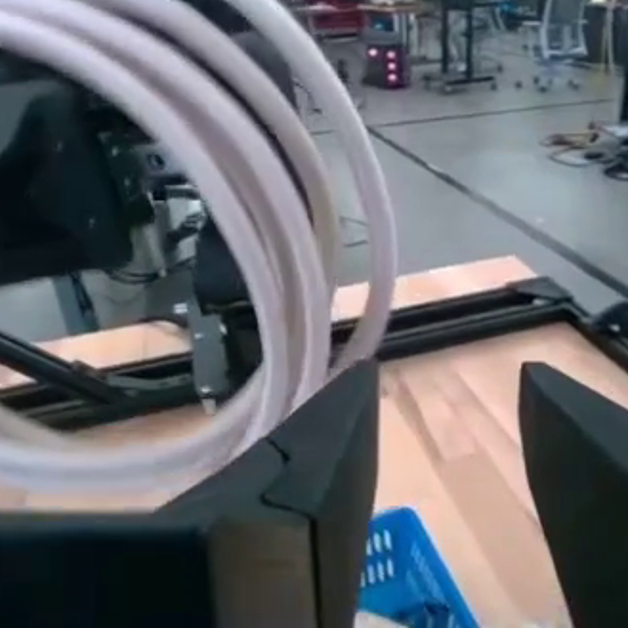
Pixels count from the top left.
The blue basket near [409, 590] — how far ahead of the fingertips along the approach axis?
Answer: 21.7 cm
